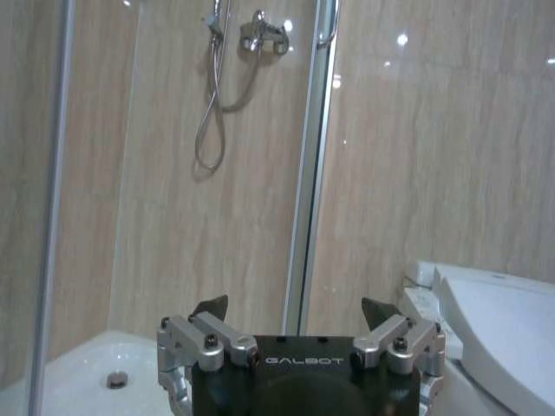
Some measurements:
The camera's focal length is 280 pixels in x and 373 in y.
the spot at x=268, y=210 depth estimate (cm): 119.7
spatial distance the spot at x=268, y=210 to the spot at x=378, y=198 (cm): 45.6
the spot at x=543, y=204 distance to camera (cm): 112.0
distance from camera to the spot at x=140, y=262 (cm): 122.4
the spot at x=112, y=321 depth (from camera) (cm): 122.3
estimated depth of the spot at x=91, y=292 (cm): 112.1
